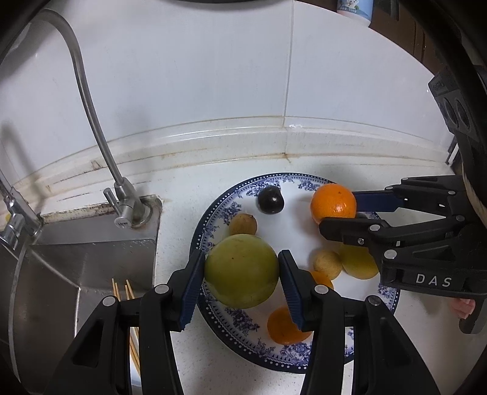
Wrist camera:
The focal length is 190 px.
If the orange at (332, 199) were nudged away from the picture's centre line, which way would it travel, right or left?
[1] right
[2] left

[1]

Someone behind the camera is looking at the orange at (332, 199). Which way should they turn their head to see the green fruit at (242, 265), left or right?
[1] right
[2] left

[2]

